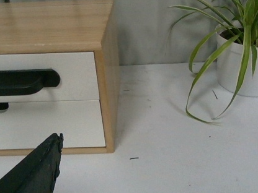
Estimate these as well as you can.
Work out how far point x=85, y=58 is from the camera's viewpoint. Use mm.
335 mm.
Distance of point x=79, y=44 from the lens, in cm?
32 cm.
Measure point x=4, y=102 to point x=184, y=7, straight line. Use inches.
17 in.
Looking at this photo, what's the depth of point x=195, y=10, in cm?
61 cm.
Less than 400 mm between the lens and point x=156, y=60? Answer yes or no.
No.
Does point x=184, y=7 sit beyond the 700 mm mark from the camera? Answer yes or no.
No.
